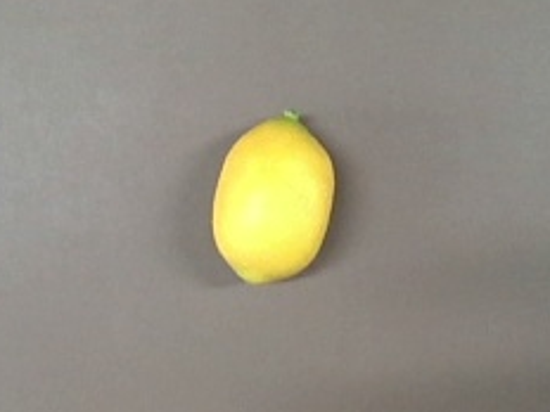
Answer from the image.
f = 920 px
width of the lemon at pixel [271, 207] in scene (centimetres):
5.9
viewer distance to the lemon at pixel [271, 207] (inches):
18.0
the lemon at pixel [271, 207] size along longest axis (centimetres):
9.1
